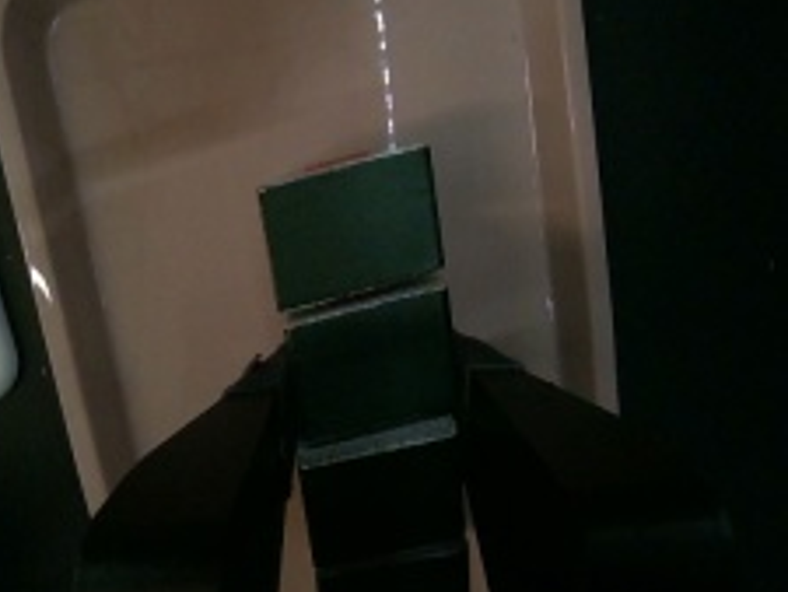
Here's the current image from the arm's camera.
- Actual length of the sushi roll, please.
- Around 35 mm, longest side.
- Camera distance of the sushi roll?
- It's 112 mm away.
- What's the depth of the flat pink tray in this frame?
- It's 147 mm away.
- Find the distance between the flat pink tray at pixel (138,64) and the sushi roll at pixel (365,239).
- I get 79 mm.
